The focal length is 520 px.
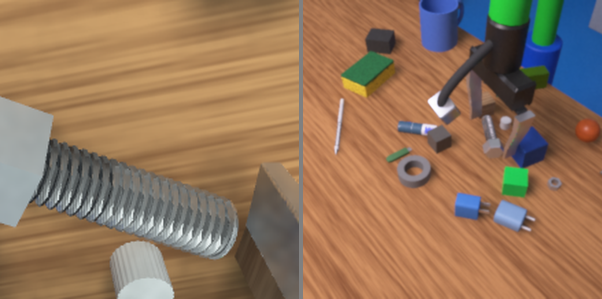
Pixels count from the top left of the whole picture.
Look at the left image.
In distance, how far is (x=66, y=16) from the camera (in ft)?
0.452

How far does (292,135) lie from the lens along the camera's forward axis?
17.8 centimetres

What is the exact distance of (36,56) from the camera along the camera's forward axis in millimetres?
143

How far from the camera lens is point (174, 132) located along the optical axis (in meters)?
0.168

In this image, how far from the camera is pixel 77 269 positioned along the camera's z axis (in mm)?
194

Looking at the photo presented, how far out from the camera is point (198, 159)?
176 millimetres

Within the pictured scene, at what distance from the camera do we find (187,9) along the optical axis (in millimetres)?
145
